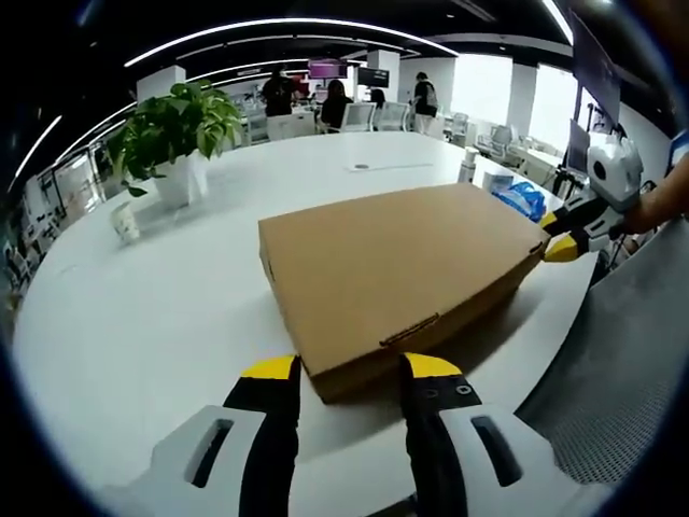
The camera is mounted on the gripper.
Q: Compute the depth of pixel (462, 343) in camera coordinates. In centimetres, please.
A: It's roughly 20 cm from the lens.
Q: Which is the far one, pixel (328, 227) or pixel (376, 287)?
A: Pixel (328, 227) is more distant.
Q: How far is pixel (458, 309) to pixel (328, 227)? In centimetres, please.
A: I get 12 cm.
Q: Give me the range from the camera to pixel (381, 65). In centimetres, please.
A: Approximately 446 cm.
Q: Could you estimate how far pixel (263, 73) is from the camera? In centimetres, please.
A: It's about 431 cm away.
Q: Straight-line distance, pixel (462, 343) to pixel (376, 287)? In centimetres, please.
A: Somewhere around 14 cm.
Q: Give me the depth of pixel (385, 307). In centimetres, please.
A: Roughly 12 cm.
